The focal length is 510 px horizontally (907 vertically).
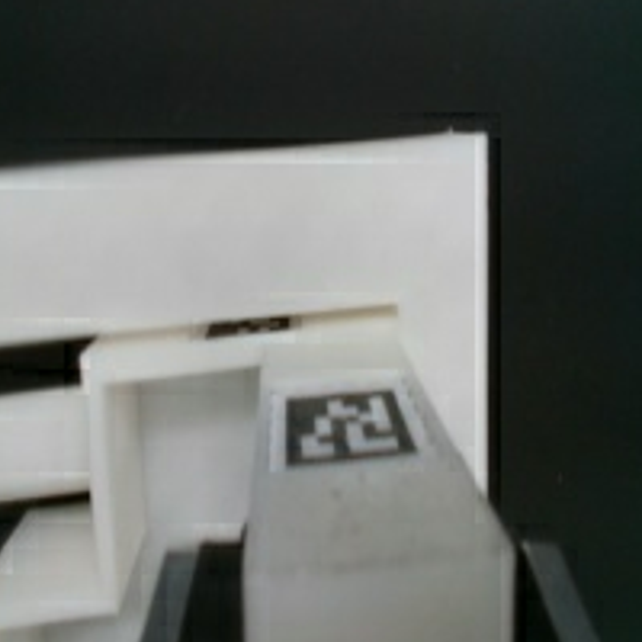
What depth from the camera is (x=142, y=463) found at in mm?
143

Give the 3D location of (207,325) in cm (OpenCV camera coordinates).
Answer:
(-2.7, 0.1, 12.0)

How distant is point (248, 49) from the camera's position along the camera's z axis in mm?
134

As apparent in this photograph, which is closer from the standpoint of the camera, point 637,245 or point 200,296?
point 200,296

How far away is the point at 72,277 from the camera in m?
0.113

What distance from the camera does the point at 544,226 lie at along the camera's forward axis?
0.143 metres

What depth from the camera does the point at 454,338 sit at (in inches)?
4.58

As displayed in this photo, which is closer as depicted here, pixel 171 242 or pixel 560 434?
pixel 171 242

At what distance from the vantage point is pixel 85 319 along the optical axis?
0.114m

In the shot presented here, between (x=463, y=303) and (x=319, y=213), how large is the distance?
0.115 ft

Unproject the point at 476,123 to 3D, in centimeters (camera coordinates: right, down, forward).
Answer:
(4.3, -3.0, 13.9)

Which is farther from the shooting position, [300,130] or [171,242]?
[300,130]

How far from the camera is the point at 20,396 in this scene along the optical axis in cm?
12.5

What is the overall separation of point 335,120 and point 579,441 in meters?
0.090

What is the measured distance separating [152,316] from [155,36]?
0.045m

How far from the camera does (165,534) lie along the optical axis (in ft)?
0.477

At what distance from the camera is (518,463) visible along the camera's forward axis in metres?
0.151

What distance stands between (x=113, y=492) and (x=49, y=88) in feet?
0.202

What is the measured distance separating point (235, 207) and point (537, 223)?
0.281 feet

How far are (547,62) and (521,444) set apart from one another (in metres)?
0.061

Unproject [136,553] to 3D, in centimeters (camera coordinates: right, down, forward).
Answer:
(-5.0, 3.6, 13.9)
